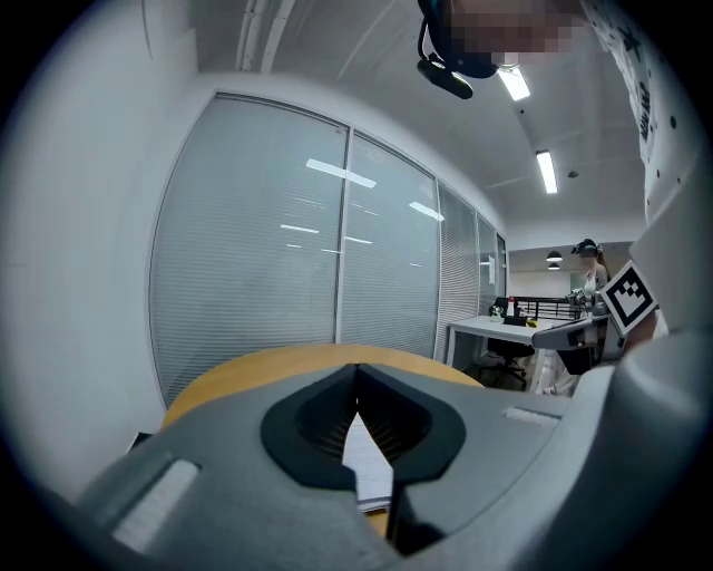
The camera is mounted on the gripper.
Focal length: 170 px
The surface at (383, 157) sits 1.27 m from the camera.
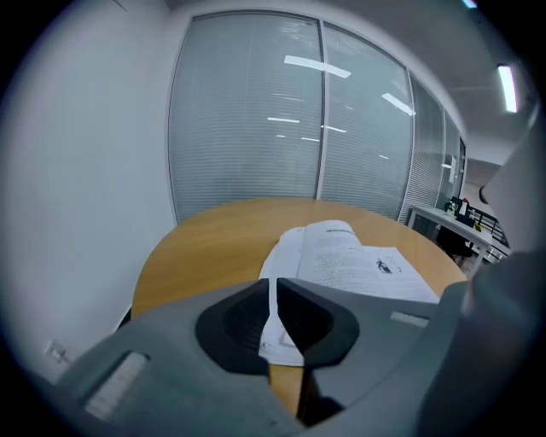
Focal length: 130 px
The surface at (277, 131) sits 0.74 m from the camera.
